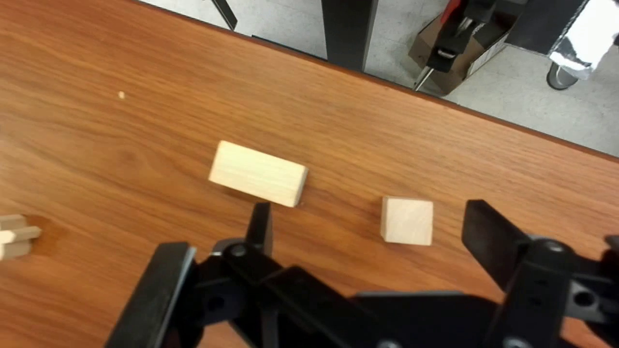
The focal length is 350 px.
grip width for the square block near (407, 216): 3 cm.
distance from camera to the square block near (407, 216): 23 cm.
